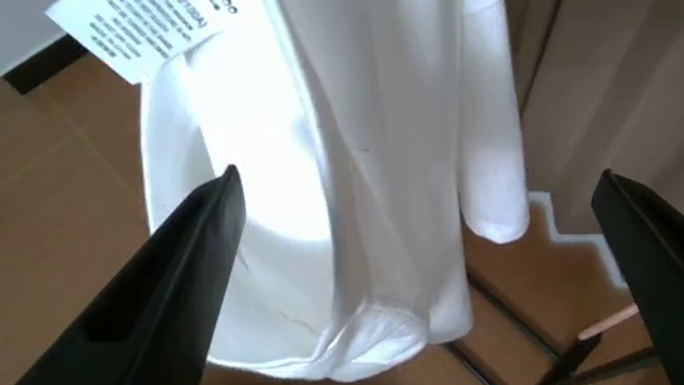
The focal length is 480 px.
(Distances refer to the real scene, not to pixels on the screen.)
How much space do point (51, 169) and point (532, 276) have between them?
4.743 ft

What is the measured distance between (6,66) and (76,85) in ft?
0.622

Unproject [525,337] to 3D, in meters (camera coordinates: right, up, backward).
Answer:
(0.465, -0.368, -1.173)

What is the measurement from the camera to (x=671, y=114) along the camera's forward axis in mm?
794

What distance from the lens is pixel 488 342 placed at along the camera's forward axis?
1180mm

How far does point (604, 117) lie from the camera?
910 mm

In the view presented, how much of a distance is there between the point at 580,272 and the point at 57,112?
5.491ft

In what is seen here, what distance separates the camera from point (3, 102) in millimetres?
1685

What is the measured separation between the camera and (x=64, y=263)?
4.553ft

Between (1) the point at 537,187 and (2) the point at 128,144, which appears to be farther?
(2) the point at 128,144

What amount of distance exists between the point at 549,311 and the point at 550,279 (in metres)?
0.085

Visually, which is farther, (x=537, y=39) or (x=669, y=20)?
(x=537, y=39)

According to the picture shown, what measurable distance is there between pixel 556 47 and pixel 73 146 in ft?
4.667

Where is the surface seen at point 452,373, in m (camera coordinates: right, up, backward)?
(0.274, -0.448, -1.158)

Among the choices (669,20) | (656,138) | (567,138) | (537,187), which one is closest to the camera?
(669,20)

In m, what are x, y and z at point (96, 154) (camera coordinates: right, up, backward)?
(-0.750, 0.115, -1.557)

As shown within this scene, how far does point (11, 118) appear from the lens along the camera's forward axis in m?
1.647

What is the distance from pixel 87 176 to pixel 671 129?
152.3cm

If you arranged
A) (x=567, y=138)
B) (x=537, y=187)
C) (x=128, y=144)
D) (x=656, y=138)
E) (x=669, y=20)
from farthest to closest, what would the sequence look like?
(x=128, y=144), (x=537, y=187), (x=567, y=138), (x=656, y=138), (x=669, y=20)

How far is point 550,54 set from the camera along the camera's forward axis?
85.9cm

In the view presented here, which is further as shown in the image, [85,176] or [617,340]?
[85,176]

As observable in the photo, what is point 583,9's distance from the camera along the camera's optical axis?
760mm

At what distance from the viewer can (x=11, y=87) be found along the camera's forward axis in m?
1.708
